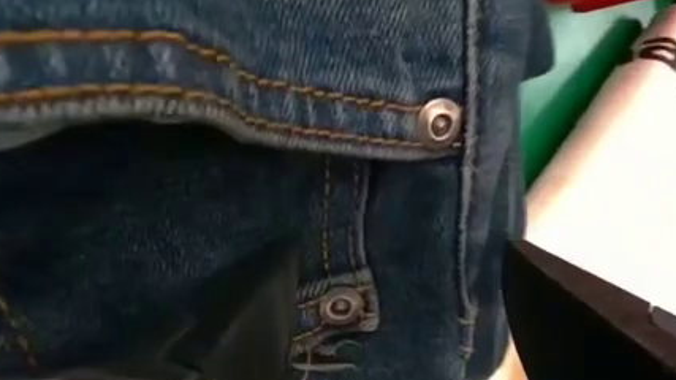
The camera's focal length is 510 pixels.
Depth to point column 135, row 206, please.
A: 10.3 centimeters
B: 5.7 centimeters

A

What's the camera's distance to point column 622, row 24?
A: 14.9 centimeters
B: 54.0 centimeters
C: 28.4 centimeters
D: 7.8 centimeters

C

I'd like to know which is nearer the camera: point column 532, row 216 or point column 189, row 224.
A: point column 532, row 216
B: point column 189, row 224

B

